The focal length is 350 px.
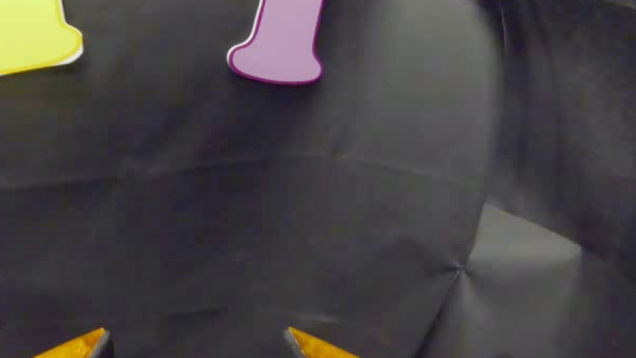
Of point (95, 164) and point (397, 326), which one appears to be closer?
point (95, 164)

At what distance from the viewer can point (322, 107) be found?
0.52 m

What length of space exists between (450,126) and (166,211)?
0.47 metres

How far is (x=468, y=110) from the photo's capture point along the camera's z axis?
0.52 m

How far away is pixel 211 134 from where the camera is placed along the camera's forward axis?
466 mm

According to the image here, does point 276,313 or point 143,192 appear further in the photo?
point 276,313

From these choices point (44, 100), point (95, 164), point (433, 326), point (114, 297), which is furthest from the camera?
point (433, 326)

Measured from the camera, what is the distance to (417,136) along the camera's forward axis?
0.54 metres

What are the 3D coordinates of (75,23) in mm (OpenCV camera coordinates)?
(-269, -233, 312)

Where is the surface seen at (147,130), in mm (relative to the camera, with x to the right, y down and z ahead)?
(-221, -79, 422)

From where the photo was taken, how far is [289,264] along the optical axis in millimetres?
600

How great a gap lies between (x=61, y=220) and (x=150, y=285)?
7.96 inches

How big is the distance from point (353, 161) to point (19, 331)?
729 mm

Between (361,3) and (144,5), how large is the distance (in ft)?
1.02

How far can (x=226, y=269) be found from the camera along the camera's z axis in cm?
56.2

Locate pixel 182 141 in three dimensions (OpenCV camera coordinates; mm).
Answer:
(-181, -62, 451)

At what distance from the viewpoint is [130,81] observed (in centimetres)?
38.3

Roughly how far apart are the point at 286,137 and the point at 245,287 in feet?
1.02

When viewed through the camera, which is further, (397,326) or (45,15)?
(397,326)

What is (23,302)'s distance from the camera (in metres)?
0.42

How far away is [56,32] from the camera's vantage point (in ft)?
0.99

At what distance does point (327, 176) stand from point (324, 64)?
0.651 feet

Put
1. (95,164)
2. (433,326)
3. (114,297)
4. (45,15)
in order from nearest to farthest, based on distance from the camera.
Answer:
1. (45,15)
2. (95,164)
3. (114,297)
4. (433,326)
